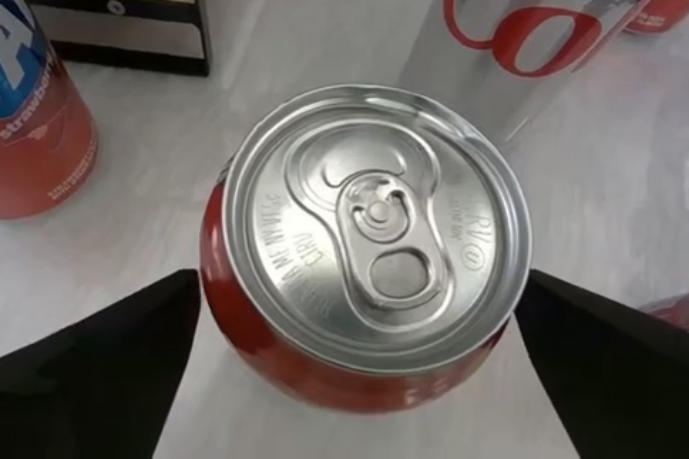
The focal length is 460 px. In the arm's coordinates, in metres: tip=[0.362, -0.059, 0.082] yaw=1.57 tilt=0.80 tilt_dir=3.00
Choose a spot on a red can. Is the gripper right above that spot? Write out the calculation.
Red can: pixel (367, 226)
Spot straight below the gripper: (352, 288)
Error right in the image ≈ -0.002 m
Error up in the image ≈ 0.004 m
Image right, in the arm's axes = (cos(yaw), sin(yaw)) = (cos(1.57), sin(1.57)) = (0.001, 1.000)
Image up, in the arm's axes = (-sin(yaw), cos(yaw)) = (-1.000, 0.001)
Move = error right × image right + error up × image up = -0.002 × (0.001, 1.000) + 0.004 × (-1.000, 0.001) = (-0.004, -0.002) m
Target = tip + move = (0.362, -0.059) + (-0.004, -0.002) = (0.358, -0.061) m
Distance to move = √((-0.004)² + (-0.002)²) = 0.004 m
Lined up (within 0.02 m)? 0.004 < 0.02, so yes
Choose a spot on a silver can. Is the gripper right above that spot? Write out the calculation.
Silver can: pixel (535, 3)
Spot straight below the gripper: (352, 288)
Error right in the image ≈ 0.056 m
Error up in the image ≈ 0.084 m
Image right, in the arm's axes = (cos(yaw), sin(yaw)) = (cos(1.57), sin(1.57)) = (0.001, 1.000)
Image up, in the arm's axes = (-sin(yaw), cos(yaw)) = (-1.000, 0.001)
Move = error right × image right + error up × image up = 0.056 × (0.001, 1.000) + 0.084 × (-1.000, 0.001) = (-0.084, 0.056) m
Target = tip + move = (0.362, -0.059) + (-0.084, 0.056) = (0.278, -0.003) m
Distance to move = √((-0.084)² + 0.056²) = 0.101 m
Lined up (within 0.02 m)? 0.101 ≥ 0.02, so no
